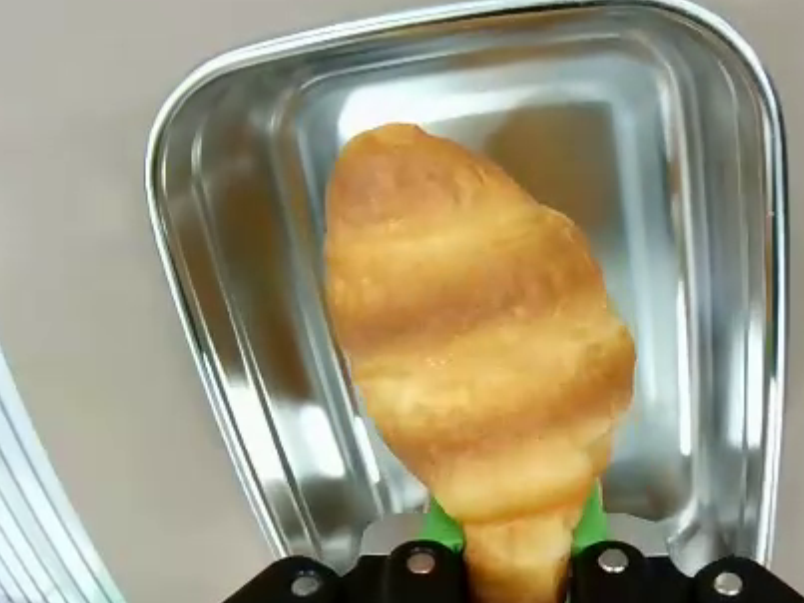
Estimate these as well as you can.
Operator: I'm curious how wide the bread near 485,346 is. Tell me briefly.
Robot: It's about 4.1 centimeters across.
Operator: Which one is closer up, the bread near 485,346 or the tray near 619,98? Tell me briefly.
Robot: The bread sits closer.
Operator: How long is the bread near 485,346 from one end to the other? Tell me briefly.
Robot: My estimate is 7.1 centimeters.
